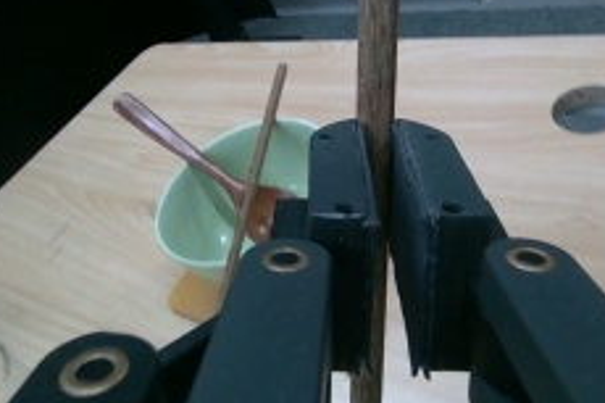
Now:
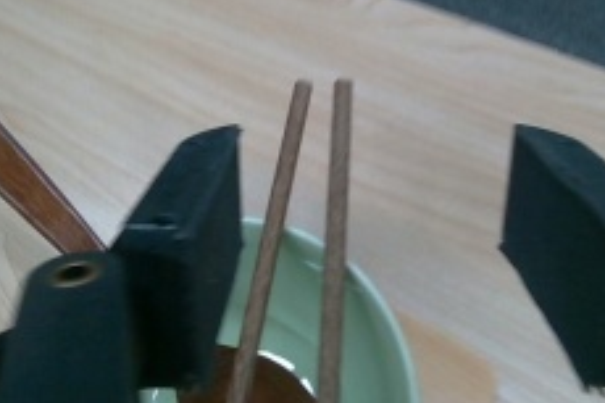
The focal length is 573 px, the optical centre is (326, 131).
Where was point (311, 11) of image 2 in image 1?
[310, 61]
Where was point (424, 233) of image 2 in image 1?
hidden
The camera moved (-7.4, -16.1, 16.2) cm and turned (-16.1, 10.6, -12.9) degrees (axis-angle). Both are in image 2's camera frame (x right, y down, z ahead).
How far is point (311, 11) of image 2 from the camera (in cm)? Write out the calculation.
Match in image 1: (310, 61)
Lens distortion: small
With the camera's turn undone = (310, 61) rotated by (16.1, -10.6, 12.9) degrees = (234, -130)
Shift in y = -130 - 11 = -141 px
Pixels from centre = -130 - 131 = -261 px
Depth = (focal length * move down - pixels from centre * move ahead) / shift = (573 * (-16.1) - (-261) * 16.2) / (-141) = (-9225.3 - (-4228.2)) / (-141) = -4997.1 / (-141) = 35.4 cm
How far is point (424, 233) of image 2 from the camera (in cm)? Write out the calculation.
Match in image 1: hidden, so can't triangulate
Estimated depth: about 26.4 cm
